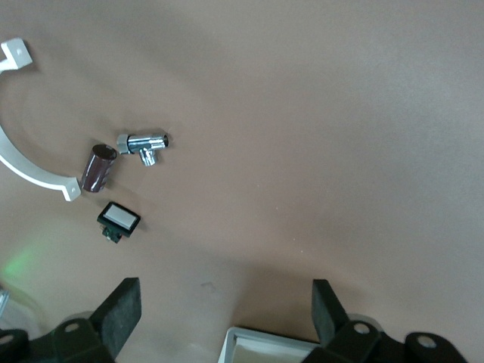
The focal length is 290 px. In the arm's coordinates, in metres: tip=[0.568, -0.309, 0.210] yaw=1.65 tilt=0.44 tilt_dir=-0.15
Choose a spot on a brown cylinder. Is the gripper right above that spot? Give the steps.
Brown cylinder: at (97, 169)
Going straight down, the gripper lands at: (254, 147)
Offset right in the image ~ -0.193 m
Offset up in the image ~ -0.025 m
Image right, in the arm's axes = (cos(yaw), sin(yaw)) = (cos(1.65), sin(1.65)) = (-0.079, 0.997)
Image up, in the arm's axes = (-sin(yaw), cos(yaw)) = (-0.997, -0.079)
Move = offset right * image right + offset up * image up = -0.193 * (-0.079, 0.997) + (-0.025) * (-0.997, -0.079) = (0.040, -0.190) m
New position = tip + move = (0.568, -0.309) + (0.040, -0.190) = (0.608, -0.499) m
Length of the move = sqrt(0.040**2 + (-0.190)**2) = 0.194 m
Lined up (within 0.02 m)? 0.194 >= 0.02, so no
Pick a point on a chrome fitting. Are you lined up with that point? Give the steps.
Chrome fitting: at (144, 143)
Going straight down, the gripper lands at: (254, 147)
Offset right in the image ~ -0.129 m
Offset up in the image ~ 0.009 m
Image right, in the arm's axes = (cos(yaw), sin(yaw)) = (cos(1.65), sin(1.65)) = (-0.079, 0.997)
Image up, in the arm's axes = (-sin(yaw), cos(yaw)) = (-0.997, -0.079)
Move = offset right * image right + offset up * image up = -0.129 * (-0.079, 0.997) + 0.009 * (-0.997, -0.079) = (0.001, -0.129) m
New position = tip + move = (0.568, -0.309) + (0.001, -0.129) = (0.569, -0.438) m
Length of the move = sqrt(0.001**2 + (-0.129)**2) = 0.129 m
Lined up (within 0.02 m)? 0.129 >= 0.02, so no
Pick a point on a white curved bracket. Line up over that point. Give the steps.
White curved bracket: at (31, 170)
Going straight down, the gripper lands at: (254, 147)
Offset right in the image ~ -0.302 m
Offset up in the image ~ -0.038 m
Image right, in the arm's axes = (cos(yaw), sin(yaw)) = (cos(1.65), sin(1.65)) = (-0.079, 0.997)
Image up, in the arm's axes = (-sin(yaw), cos(yaw)) = (-0.997, -0.079)
Move = offset right * image right + offset up * image up = -0.302 * (-0.079, 0.997) + (-0.038) * (-0.997, -0.079) = (0.062, -0.298) m
New position = tip + move = (0.568, -0.309) + (0.062, -0.298) = (0.630, -0.607) m
Length of the move = sqrt(0.062**2 + (-0.298)**2) = 0.304 m
Lined up already (within 0.02 m)? 0.304 >= 0.02, so no
